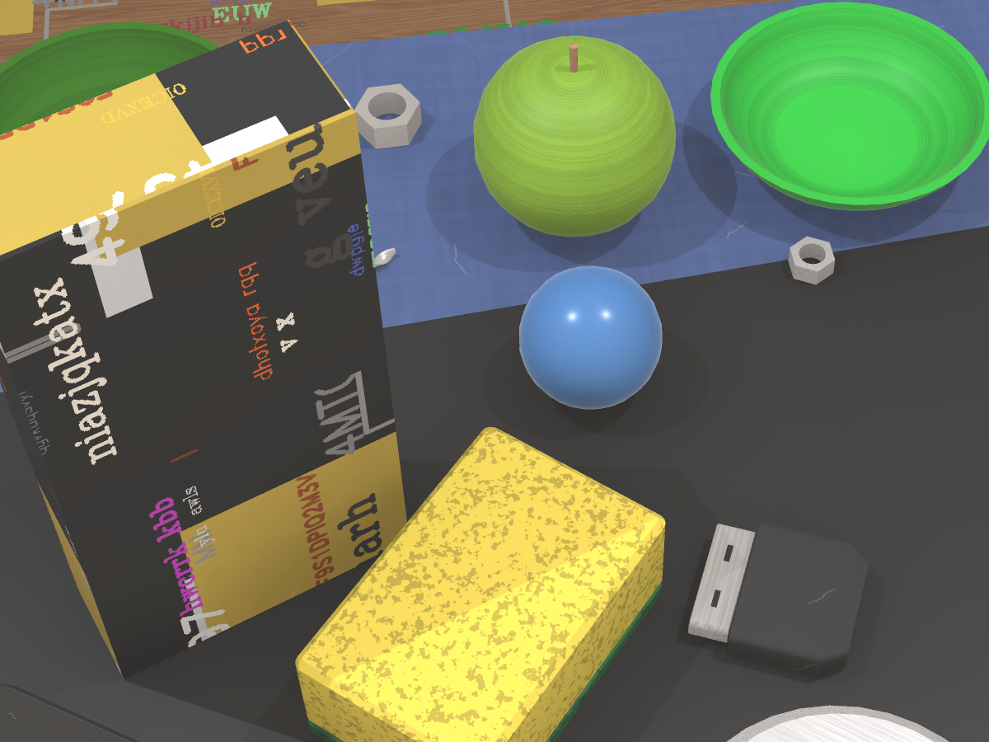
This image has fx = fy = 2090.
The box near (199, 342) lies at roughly 49.4 centimetres from the camera.
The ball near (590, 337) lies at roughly 60.2 centimetres from the camera.
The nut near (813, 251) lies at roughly 66.4 centimetres from the camera.
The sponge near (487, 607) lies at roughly 54.9 centimetres from the camera.
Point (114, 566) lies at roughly 54.2 centimetres from the camera.
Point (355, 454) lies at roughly 56.1 centimetres from the camera.
